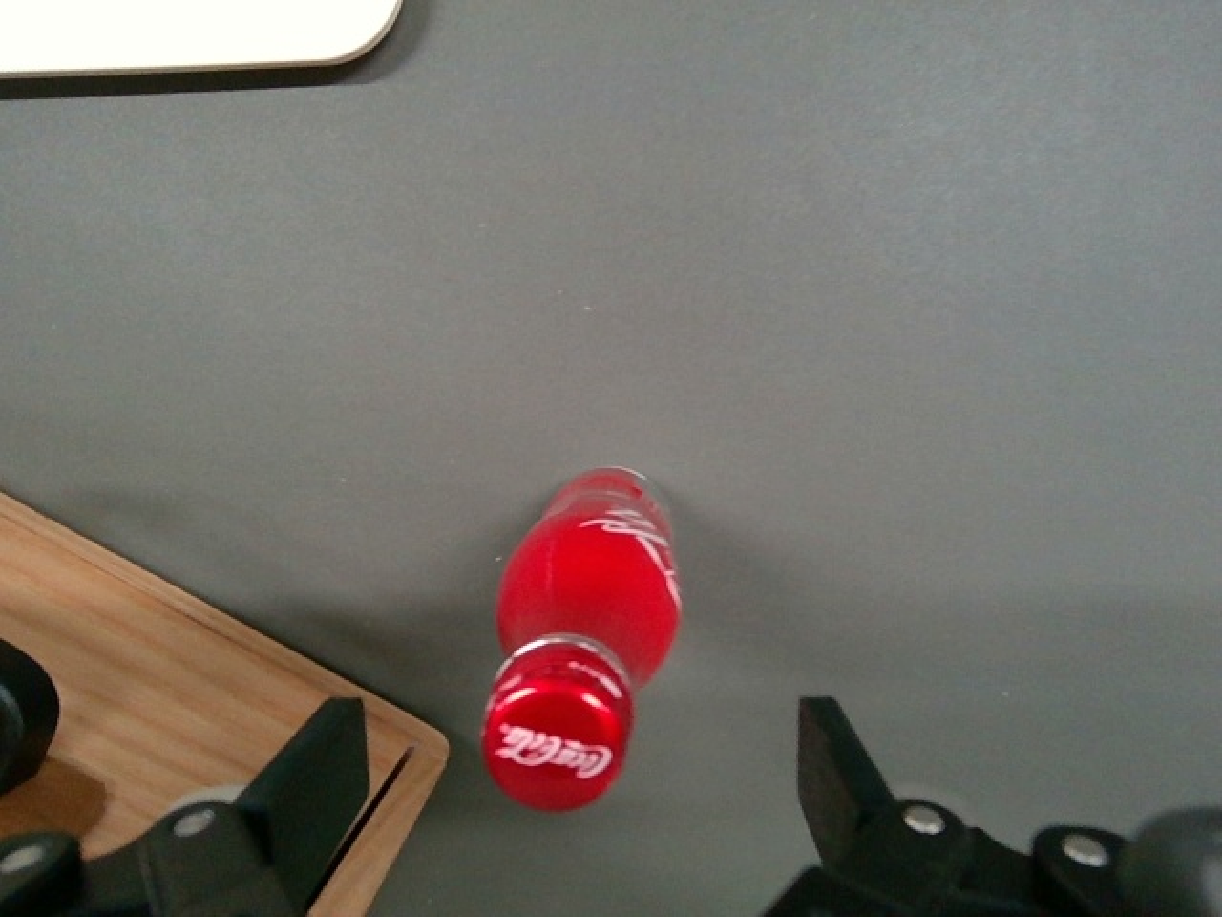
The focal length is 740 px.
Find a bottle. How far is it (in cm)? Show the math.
Pixel: (587, 602)
Endpoints: (497, 617), (663, 659)
Size in the image = sqrt((663 - 497)^2 + (659 - 617)^2) = 171 px
True size ≈ 4.7 cm
Depth = focal length * true size / size in the image = 740 * 4.7 / 171 = 20.3 cm
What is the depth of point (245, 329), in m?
0.304
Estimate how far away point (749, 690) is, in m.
0.323
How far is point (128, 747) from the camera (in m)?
0.250
